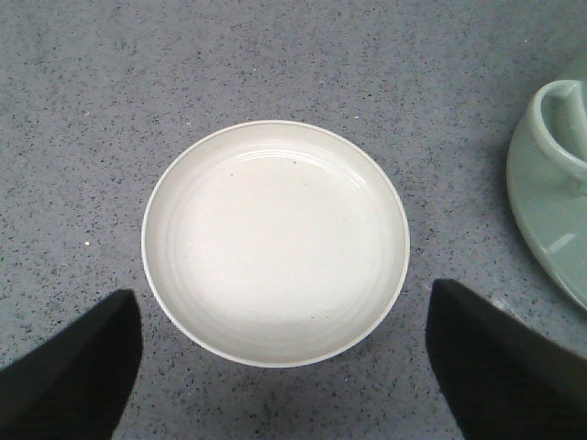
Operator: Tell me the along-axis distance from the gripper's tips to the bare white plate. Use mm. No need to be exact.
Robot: 209
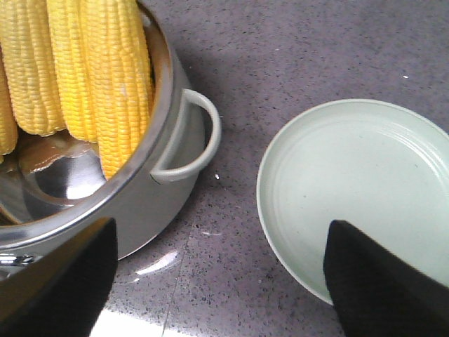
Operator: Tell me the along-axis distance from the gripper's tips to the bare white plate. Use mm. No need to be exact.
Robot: 213
